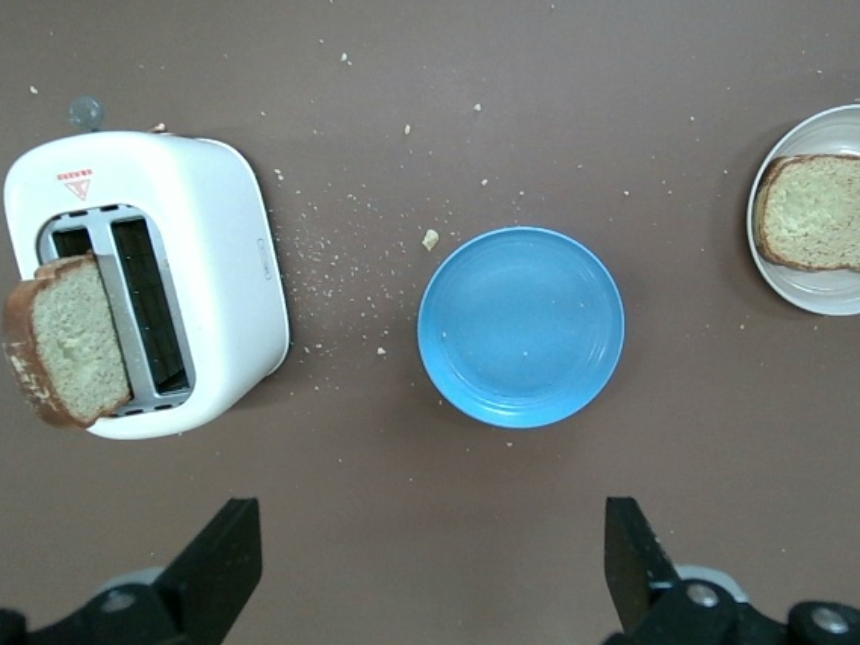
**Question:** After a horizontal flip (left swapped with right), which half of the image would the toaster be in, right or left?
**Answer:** Right

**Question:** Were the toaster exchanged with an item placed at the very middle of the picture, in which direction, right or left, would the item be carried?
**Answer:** Left

